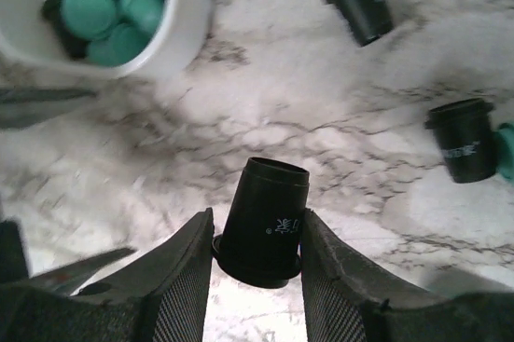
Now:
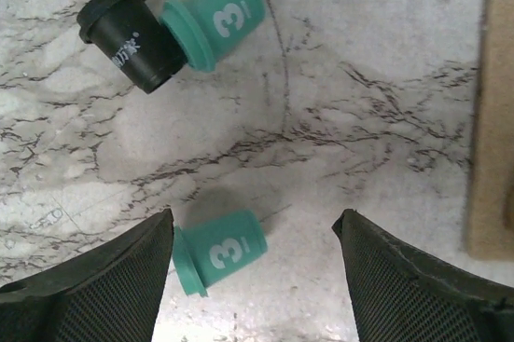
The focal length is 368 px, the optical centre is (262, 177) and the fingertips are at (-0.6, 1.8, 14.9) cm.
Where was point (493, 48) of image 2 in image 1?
out of view
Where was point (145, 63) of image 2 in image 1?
[472, 165]
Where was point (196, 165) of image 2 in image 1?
[461, 246]
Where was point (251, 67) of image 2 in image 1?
out of view
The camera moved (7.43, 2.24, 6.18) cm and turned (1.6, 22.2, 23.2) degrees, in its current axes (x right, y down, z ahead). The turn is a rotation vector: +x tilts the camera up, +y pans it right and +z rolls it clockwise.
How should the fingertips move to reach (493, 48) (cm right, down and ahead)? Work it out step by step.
Same point in image 1: out of view, so can't triangulate
Depth by eye ≈ 19.5 cm
Right of the camera ≈ 12.5 cm
Down from the camera ≈ -6.9 cm
From the fingertips = (right, down, depth) - fingertips = (12.5, -6.9, 19.5) - (-0.6, 1.8, 14.9) = (13.1, -8.7, 4.6) cm
Between the fingers? no
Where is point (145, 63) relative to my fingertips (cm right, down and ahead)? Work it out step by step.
Same point in image 1: (472, 165)
Lens distortion: small
With the camera's turn undone = (472, 165) rotated by (-1.6, -22.2, -23.2) degrees = (297, 131)
Disparity in x = 297 - 145 = 152 px
Pixels from centre = 297 - 262 = 35 px
Depth = (focal length * move right - pixels from centre * move ahead) / disparity = (368 * 7.43 - 35 * 6.18) / 152 = (2734.24 - 216.3) / 152 = 2517.94 / 152 = 16.6 cm
Right of the camera = (x - centre x) * depth / focal length = (145 - 262) * 16.6 / 368 = -5.3 cm
Down from the camera = (y - centre y) * depth / focal length = (63 - 177) * 16.6 / 368 = -5.1 cm
From the fingertips = (right, down, depth) - fingertips = (-5.3, -5.1, 16.6) - (-0.6, 1.8, 14.9) = (-4.7, -6.9, 1.7) cm
Between the fingers? no
